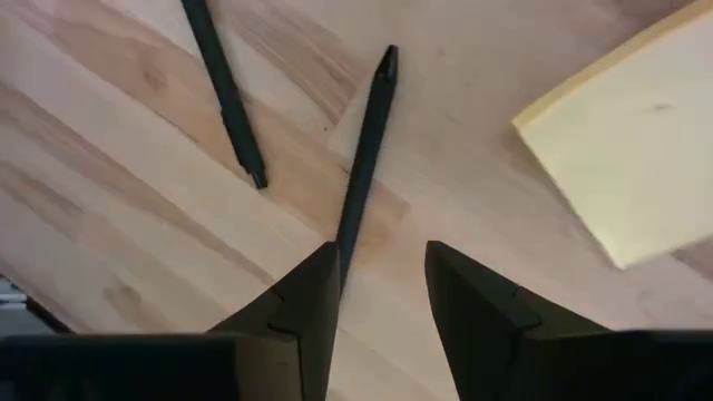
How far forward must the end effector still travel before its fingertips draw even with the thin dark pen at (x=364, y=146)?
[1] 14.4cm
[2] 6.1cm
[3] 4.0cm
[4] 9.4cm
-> [2] 6.1cm
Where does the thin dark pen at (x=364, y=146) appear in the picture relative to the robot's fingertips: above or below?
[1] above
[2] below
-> [1] above
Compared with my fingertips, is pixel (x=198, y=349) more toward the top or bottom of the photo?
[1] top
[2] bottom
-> [2] bottom
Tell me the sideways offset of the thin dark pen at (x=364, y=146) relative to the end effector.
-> left by 0.7cm
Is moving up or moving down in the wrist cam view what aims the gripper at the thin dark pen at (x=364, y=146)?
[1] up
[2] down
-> [1] up
